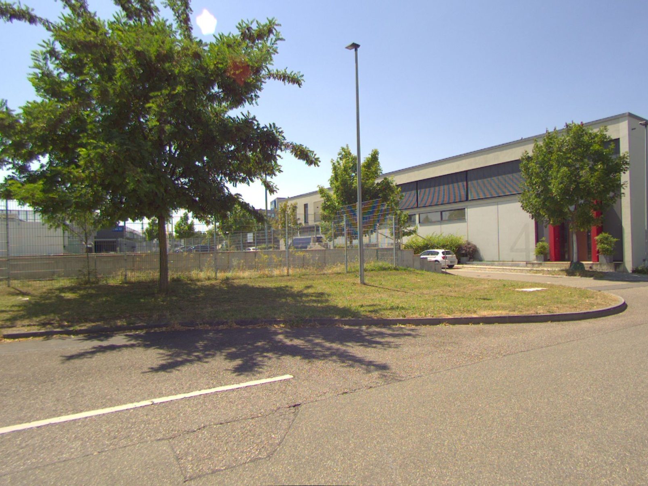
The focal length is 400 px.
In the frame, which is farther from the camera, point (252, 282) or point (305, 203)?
point (305, 203)

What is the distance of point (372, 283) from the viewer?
1204 centimetres

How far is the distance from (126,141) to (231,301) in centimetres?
372

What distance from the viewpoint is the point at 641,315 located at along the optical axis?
29.6 ft

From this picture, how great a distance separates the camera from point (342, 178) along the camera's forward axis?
2028cm

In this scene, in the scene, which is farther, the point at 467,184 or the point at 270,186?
the point at 467,184

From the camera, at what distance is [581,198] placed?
960 inches

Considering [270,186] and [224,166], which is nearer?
[224,166]

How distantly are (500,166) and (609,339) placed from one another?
28.8 metres

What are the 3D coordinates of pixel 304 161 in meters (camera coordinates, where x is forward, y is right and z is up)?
(10.15, -0.50, 2.00)

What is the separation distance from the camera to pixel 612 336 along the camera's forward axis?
22.3ft

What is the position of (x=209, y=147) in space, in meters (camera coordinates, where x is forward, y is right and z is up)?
(9.08, -2.63, 2.10)

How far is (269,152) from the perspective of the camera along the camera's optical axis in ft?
31.4

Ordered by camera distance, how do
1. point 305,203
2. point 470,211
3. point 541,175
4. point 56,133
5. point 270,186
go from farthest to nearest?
point 305,203, point 470,211, point 541,175, point 270,186, point 56,133

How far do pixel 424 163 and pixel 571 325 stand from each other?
107 feet

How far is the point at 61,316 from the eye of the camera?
668 cm

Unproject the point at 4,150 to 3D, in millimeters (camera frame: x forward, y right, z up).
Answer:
(8970, -7337, 2028)

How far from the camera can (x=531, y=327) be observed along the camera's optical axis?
7.58m

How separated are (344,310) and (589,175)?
2066cm

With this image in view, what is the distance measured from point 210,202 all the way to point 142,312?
3.72 m

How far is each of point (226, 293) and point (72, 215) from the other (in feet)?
14.9

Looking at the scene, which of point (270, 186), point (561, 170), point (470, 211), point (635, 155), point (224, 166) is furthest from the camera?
point (470, 211)

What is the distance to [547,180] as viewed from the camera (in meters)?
22.9
